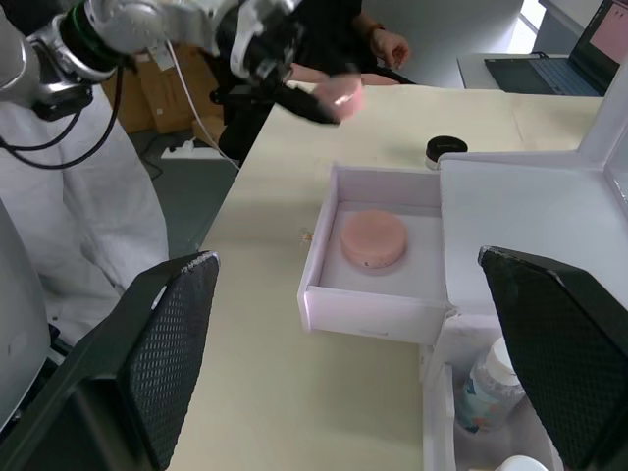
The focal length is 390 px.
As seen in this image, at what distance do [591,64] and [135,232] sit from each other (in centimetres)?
116.5

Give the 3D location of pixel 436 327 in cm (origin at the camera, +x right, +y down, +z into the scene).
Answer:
(8.1, 6.4, 25.2)

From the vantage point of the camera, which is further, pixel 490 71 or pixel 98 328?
pixel 490 71

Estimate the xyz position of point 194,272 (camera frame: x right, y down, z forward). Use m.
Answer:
(-0.025, 0.009, 0.081)

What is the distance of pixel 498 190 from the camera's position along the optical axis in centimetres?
30.0

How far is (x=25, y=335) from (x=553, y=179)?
1.366 ft

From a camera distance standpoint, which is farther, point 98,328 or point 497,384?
point 497,384

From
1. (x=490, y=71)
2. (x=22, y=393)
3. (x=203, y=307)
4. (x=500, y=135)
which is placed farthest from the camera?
(x=490, y=71)

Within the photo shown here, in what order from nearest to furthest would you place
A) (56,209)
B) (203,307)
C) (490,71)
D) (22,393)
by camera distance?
(203,307), (22,393), (56,209), (490,71)

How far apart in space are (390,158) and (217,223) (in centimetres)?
25.4

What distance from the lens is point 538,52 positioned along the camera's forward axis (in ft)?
3.37

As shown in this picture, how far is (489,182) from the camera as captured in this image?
30.9cm

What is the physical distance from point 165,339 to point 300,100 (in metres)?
0.30

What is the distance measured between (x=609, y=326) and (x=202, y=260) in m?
0.08

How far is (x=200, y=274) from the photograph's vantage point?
0.08 m

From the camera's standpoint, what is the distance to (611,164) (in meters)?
0.31

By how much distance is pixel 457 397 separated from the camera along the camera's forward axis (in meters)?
0.26

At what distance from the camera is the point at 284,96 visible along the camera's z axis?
336 millimetres

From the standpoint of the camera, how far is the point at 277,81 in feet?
1.07

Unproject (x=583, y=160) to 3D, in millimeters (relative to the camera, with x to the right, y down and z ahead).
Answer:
(223, -57, 313)

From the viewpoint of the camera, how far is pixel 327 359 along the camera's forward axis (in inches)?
13.24

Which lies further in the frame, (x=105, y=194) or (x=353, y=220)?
(x=105, y=194)

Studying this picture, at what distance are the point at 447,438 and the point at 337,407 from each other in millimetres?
96
